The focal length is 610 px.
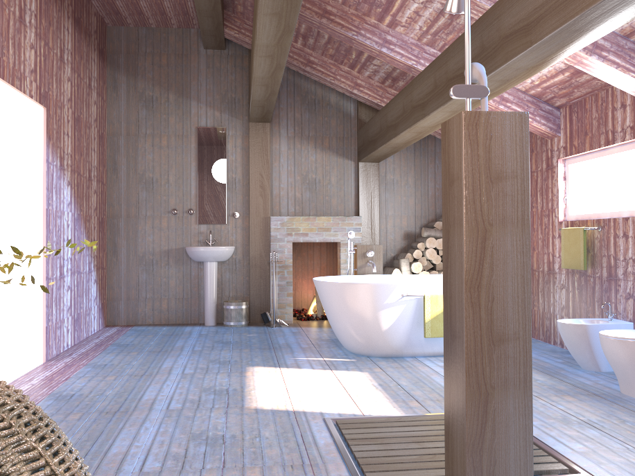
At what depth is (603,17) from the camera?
272 cm

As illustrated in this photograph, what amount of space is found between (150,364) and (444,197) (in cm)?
338

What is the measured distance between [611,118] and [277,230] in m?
3.89

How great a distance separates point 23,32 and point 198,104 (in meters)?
2.98

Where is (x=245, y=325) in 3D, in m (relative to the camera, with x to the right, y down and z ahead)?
(-0.84, 1.04, 7.24)

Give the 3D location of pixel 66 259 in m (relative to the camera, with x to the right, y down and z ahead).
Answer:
(-2.36, 0.20, 5.77)

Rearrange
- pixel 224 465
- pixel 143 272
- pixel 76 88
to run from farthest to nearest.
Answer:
pixel 143 272 → pixel 76 88 → pixel 224 465

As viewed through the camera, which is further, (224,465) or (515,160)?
(224,465)

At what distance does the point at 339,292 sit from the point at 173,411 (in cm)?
192

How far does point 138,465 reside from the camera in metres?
2.76

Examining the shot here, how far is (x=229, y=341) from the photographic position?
6.12 m

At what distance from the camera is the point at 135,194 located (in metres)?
7.43

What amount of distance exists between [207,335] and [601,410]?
409 centimetres

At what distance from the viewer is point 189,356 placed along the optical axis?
5.35 m

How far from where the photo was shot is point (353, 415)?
3.53 metres

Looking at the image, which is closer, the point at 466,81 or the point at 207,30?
the point at 466,81

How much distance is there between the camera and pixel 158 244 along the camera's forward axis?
7.46 metres

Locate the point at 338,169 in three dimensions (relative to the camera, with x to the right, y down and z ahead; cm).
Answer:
(27, -87, 775)

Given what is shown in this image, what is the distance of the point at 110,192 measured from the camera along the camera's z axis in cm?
739

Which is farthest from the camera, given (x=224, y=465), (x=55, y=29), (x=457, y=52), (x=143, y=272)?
(x=143, y=272)

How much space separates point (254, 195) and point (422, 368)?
137 inches

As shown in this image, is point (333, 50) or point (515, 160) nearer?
point (515, 160)

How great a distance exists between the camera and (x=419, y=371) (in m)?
4.70
